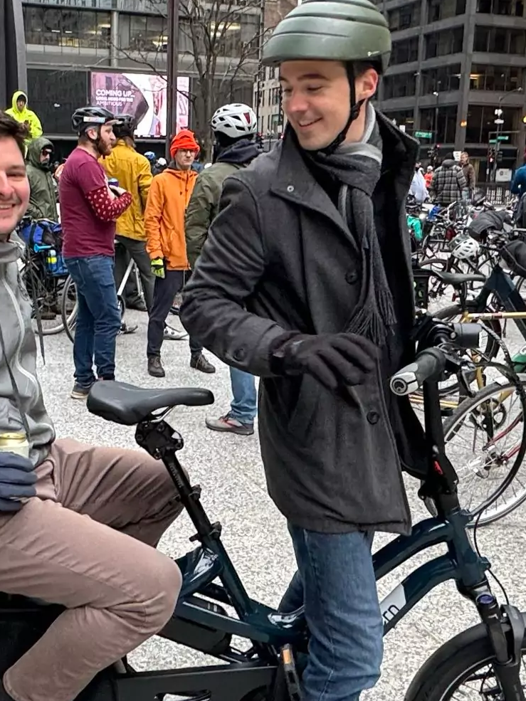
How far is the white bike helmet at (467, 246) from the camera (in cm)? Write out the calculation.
Endpoints: (471, 237), (457, 258)
Physical size ~ 19.0 cm
Size in the image = sqrt((471 - 457)**2 + (258 - 237)**2) = 25 px
Focal length ~ 880 px
Distance from the camera = focal length * physical size / size in the image = 880 * 19.0 / 25 = 668.8 cm
